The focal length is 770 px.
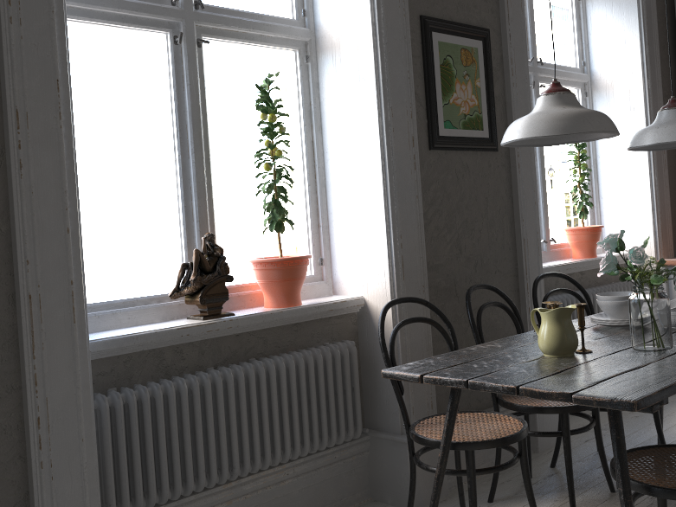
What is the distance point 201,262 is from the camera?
2.93m

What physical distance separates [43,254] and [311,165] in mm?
1516

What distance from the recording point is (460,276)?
361 cm

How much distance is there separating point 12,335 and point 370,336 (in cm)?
160

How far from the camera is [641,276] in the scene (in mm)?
2592

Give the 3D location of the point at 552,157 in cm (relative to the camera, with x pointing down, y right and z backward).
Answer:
(-145, 324, -1146)

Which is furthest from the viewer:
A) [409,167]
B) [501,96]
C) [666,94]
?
[666,94]

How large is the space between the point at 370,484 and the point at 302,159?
1.49 m

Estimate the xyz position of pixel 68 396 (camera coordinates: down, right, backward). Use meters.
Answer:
(0.42, -0.80, -2.31)

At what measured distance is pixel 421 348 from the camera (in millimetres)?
3373

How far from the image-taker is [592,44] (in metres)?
5.17

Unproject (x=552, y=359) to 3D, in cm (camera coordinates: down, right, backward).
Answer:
(35, 72, -257)

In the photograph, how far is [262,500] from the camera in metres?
3.05

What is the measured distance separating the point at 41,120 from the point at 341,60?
4.99 feet

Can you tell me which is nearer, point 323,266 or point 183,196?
point 183,196

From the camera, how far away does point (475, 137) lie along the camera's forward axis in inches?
146

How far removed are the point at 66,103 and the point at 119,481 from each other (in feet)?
4.10

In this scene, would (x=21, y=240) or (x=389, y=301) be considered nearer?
(x=21, y=240)

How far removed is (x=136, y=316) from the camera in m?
2.89

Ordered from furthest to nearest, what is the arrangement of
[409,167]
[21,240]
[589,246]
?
[589,246]
[409,167]
[21,240]

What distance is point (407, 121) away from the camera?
3.34 metres

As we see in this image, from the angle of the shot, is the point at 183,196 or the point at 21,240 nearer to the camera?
the point at 21,240

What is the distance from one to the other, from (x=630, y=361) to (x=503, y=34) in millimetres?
2048
